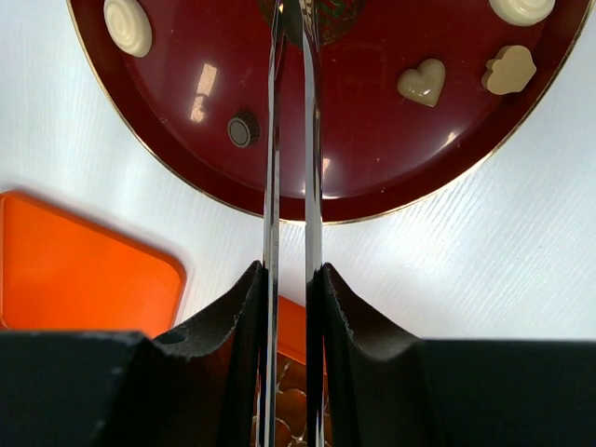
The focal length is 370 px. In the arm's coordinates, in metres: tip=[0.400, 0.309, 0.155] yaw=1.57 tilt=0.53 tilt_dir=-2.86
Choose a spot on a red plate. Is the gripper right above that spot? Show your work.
Red plate: at (392, 149)
Spot straight below the gripper: (324, 185)
Offset right in the picture ≈ 0.046 m
Offset up in the picture ≈ 0.028 m
Picture right, in the arm's axes = (cos(yaw), sin(yaw)) = (cos(1.57), sin(1.57)) = (0.001, 1.000)
Picture up, in the arm's axes = (-sin(yaw), cos(yaw)) = (-1.000, 0.001)
Move = offset right * picture right + offset up * picture up = 0.046 * (0.001, 1.000) + 0.028 * (-1.000, 0.001) = (-0.028, 0.046) m
New position = tip + move = (0.400, 0.309) + (-0.028, 0.046) = (0.372, 0.355) m
Length of the move = sqrt((-0.028)^2 + 0.046^2) = 0.054 m
Lined up (within 0.02 m)? 0.054 >= 0.02, so no
